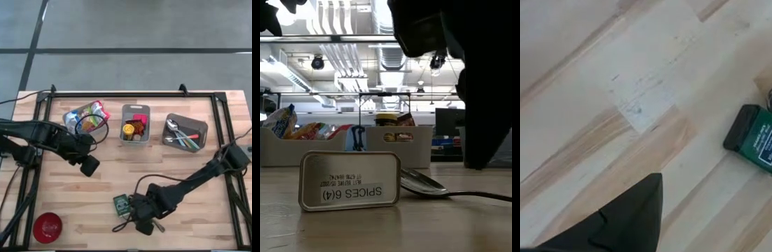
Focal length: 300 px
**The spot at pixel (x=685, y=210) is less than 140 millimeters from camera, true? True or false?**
false

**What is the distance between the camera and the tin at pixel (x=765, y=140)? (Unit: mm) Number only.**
318

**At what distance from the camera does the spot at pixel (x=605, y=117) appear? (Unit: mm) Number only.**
301

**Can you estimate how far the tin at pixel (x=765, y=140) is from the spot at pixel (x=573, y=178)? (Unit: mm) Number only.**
205

